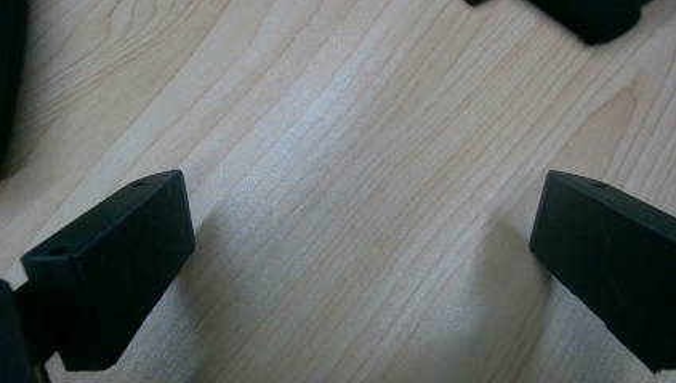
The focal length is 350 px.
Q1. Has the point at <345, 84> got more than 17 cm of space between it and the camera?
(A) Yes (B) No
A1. B

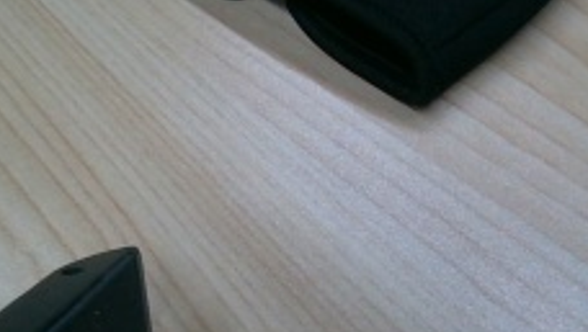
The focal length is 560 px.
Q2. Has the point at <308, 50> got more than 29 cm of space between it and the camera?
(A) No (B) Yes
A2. A

